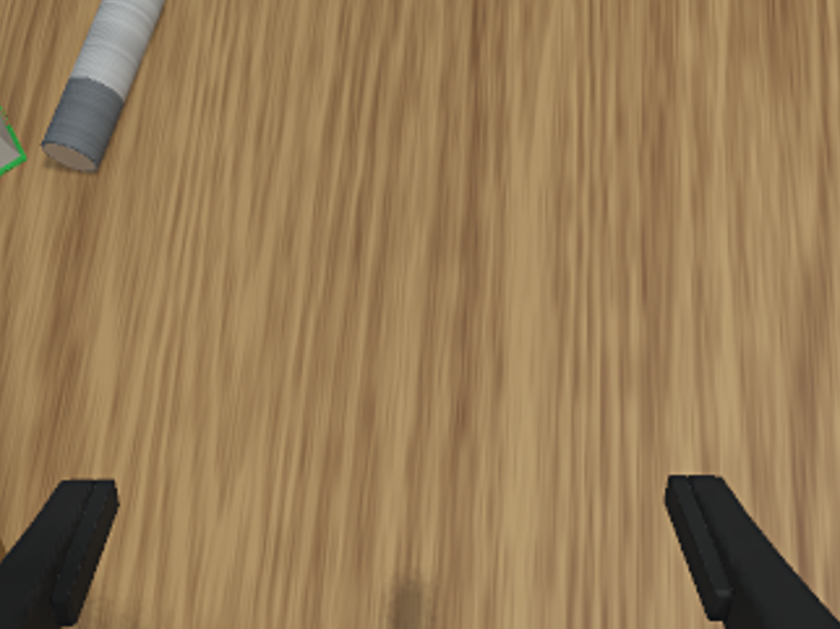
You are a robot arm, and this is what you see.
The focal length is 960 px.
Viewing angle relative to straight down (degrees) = 22°
